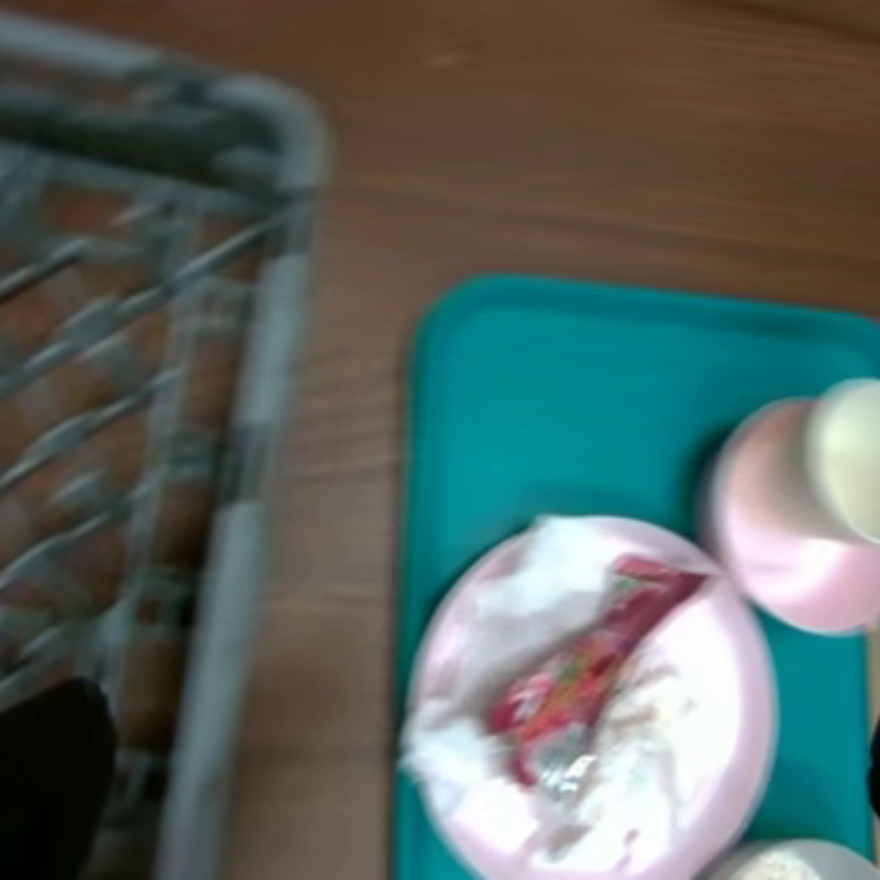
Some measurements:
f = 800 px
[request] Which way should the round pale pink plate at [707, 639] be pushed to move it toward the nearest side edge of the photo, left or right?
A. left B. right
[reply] B
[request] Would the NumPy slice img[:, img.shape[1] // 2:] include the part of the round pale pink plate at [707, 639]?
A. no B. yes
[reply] B
